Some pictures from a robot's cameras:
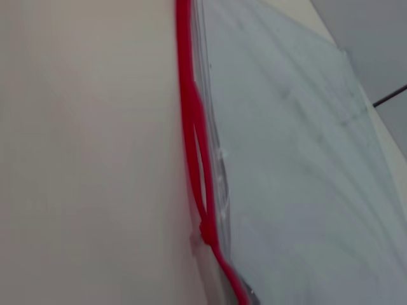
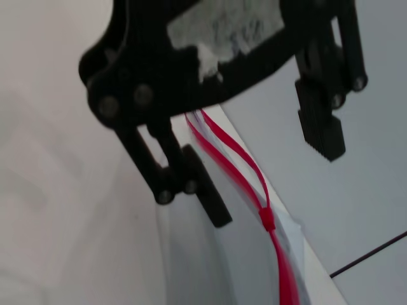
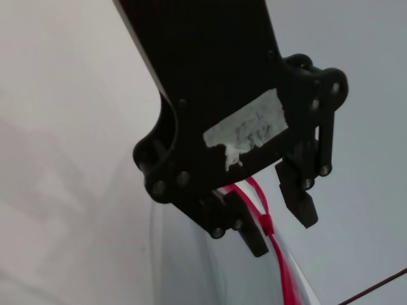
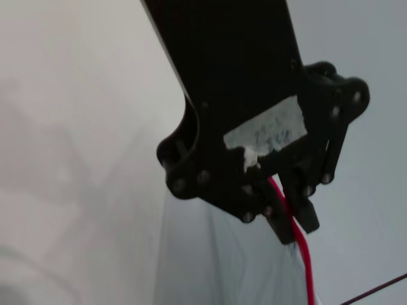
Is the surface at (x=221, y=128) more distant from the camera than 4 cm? yes
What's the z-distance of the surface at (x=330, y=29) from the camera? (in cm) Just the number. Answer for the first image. 44
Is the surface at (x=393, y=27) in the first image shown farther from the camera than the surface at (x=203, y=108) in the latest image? yes
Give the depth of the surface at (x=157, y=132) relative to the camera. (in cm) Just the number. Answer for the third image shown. 9
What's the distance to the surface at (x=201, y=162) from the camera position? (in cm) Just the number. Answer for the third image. 9
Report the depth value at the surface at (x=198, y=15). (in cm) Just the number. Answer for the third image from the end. 6
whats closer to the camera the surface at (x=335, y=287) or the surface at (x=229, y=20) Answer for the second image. surface at (x=229, y=20)
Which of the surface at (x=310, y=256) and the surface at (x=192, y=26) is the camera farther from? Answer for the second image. surface at (x=310, y=256)
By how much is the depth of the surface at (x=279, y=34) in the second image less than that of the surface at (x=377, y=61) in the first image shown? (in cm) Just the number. 34
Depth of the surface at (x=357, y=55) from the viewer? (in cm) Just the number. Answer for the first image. 43
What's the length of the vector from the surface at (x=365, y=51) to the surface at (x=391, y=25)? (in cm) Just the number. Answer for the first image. 4
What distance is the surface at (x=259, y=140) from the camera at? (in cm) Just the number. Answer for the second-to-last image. 9
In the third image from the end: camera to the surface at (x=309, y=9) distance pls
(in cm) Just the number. 7
